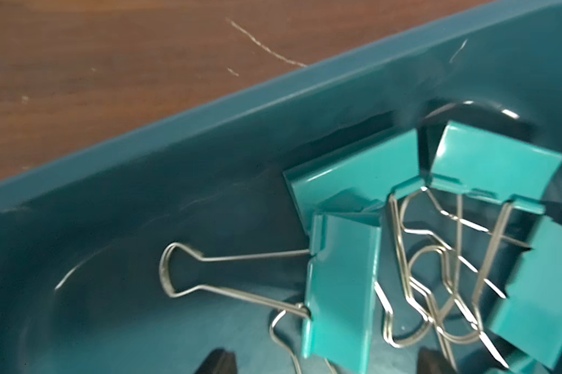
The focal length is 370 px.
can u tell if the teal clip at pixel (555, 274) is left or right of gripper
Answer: Right
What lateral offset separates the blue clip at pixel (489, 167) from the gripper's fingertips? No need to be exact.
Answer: Right by 7 cm
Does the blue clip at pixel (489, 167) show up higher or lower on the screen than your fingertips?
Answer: Higher
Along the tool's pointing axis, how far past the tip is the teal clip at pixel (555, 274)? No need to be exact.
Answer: Around 5 cm
